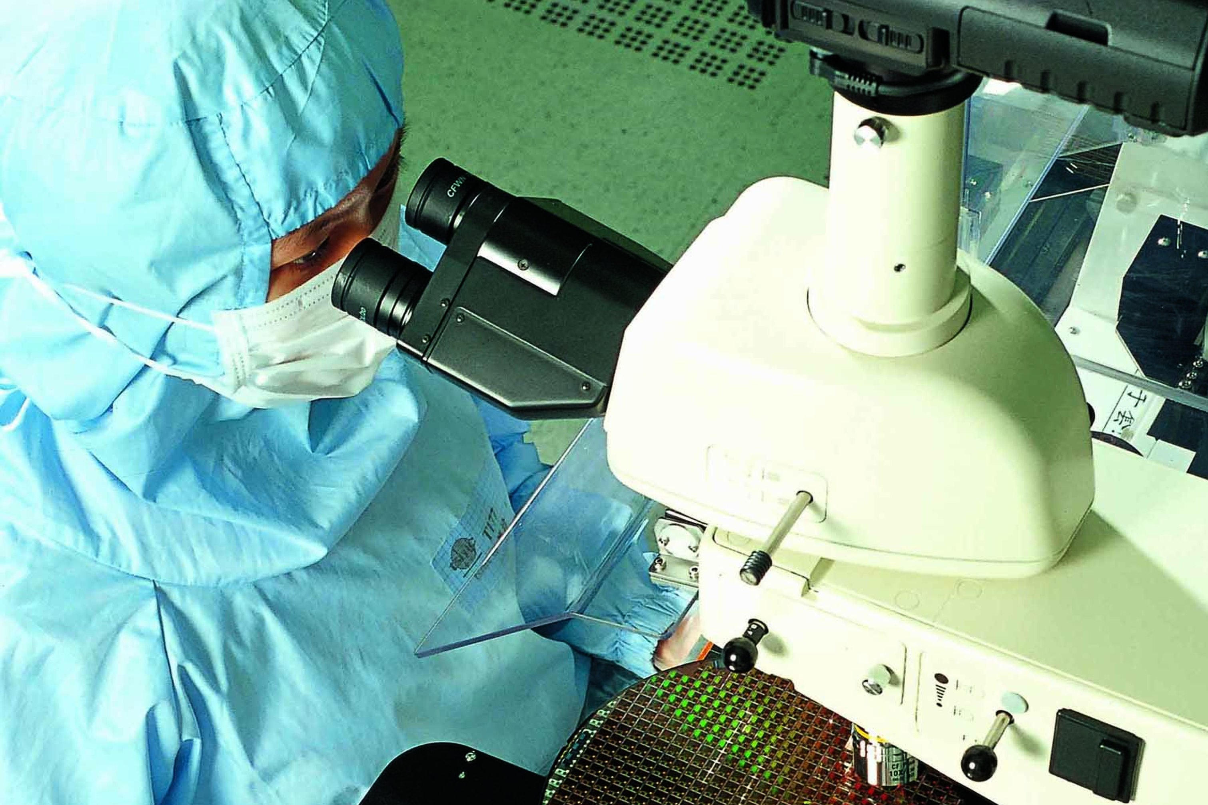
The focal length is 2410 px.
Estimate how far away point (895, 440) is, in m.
1.047
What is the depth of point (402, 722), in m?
1.655
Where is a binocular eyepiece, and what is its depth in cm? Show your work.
Pixel: (393, 271)
Opposite edges: (356, 319), (467, 171)
Apparent span = sqrt((467 - 356)**2 + (319 - 171)**2) = 185 px
Real span ~ 8.9 cm
Depth = focal length * real span / apparent span = 2410 * 8.9 / 185 = 115.9 cm
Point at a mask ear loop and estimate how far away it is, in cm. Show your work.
Pixel: (110, 333)
Opposite edges: (28, 277), (208, 384)
Apparent span = sqrt((208 - 28)**2 + (384 - 277)**2) = 209 px
Real span ~ 12.5 cm
Depth = focal length * real span / apparent span = 2410 * 12.5 / 209 = 144.1 cm
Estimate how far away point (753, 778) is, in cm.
129.4
